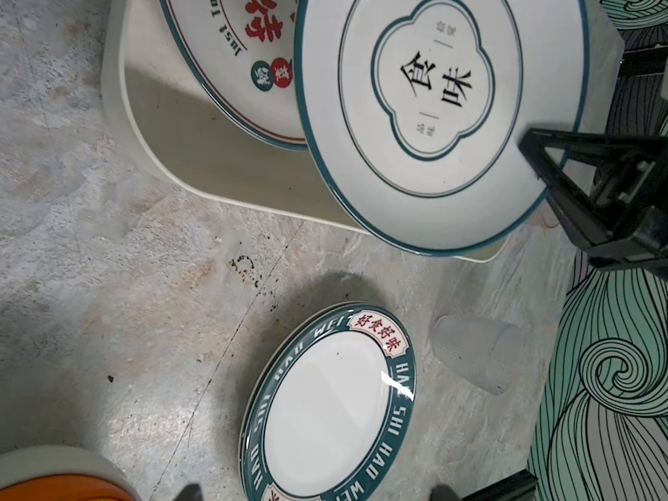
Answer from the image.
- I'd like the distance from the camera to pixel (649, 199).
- Approx. 24.9 centimetres.
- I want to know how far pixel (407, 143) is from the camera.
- Approx. 25.6 centimetres.
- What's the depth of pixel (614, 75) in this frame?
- Approx. 71.7 centimetres.
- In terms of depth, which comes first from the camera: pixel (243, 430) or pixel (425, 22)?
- Pixel (425, 22).
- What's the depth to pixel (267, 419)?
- Approx. 32.5 centimetres.
